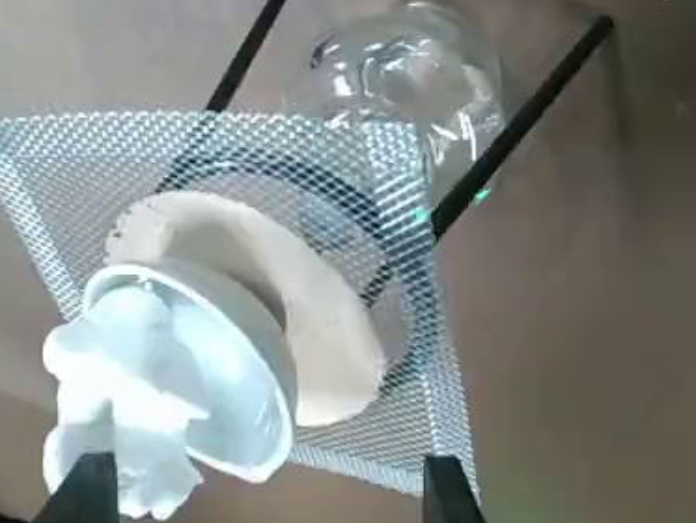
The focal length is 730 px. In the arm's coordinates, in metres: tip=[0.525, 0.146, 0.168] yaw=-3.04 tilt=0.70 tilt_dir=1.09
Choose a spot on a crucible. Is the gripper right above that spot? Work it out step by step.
Crucible: pixel (245, 368)
Spot straight below the gripper: (298, 434)
Gap right in the picture ≈ -0.013 m
Gap up in the picture ≈ 0.015 m
Picture right, in the arm's axes = (cos(yaw), sin(yaw)) = (cos(-3.04), sin(-3.04)) = (-0.995, -0.101)
Picture up, in the arm's axes = (-sin(yaw), cos(yaw)) = (0.101, -0.995)
Move = gap right * picture right + gap up * picture up = -0.013 * (-0.995, -0.101) + 0.015 * (0.101, -0.995) = (0.014, -0.014) m
Goal = tip + move = (0.525, 0.146) + (0.014, -0.014) = (0.539, 0.132) m
Distance to move = sqrt(0.014^2 + (-0.014)^2) = 0.01980 m
Lined up (within 0.02 m)? 0.01980 < 0.02, so yes
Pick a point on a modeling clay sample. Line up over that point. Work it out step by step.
Modeling clay sample: pixel (129, 411)
Spot straight below the gripper: (298, 434)
Gap right in the picture ≈ -0.031 m
Gap up in the picture ≈ 0.012 m
Picture right, in the arm's axes = (cos(yaw), sin(yaw)) = (cos(-3.04), sin(-3.04)) = (-0.995, -0.101)
Picture up, in the arm's axes = (-sin(yaw), cos(yaw)) = (0.101, -0.995)
Move = gap right * picture right + gap up * picture up = -0.031 * (-0.995, -0.101) + 0.012 * (0.101, -0.995) = (0.032, -0.009) m
Goal = tip + move = (0.525, 0.146) + (0.032, -0.009) = (0.557, 0.137) m
Distance to move = sqrt(0.032^2 + (-0.009)^2) = 0.033 m
Lined up before the move (within 0.02 m)? 0.033 >= 0.02, so no
